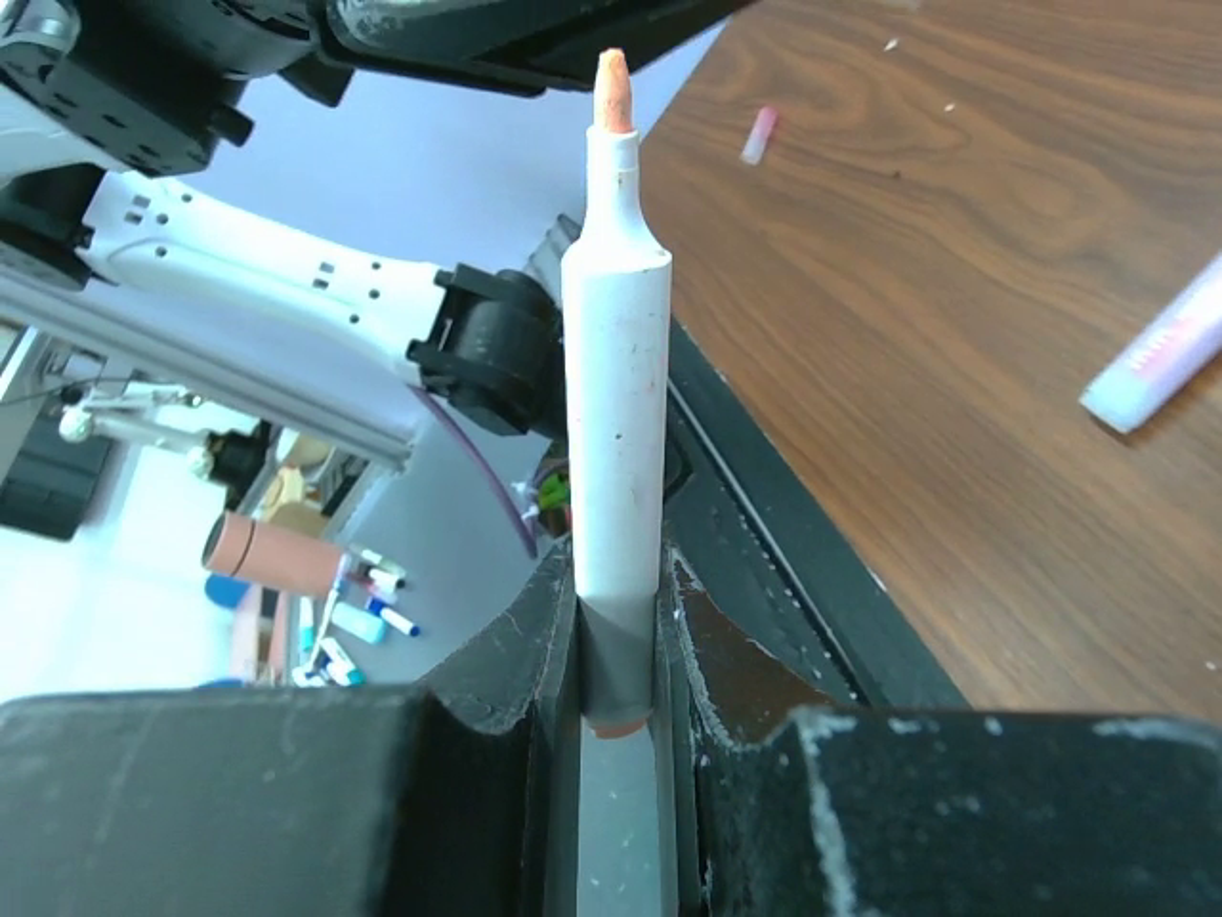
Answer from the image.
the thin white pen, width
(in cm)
1.3

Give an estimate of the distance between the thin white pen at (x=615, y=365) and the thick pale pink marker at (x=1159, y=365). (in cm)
26.1

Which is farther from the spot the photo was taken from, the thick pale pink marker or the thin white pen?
thick pale pink marker

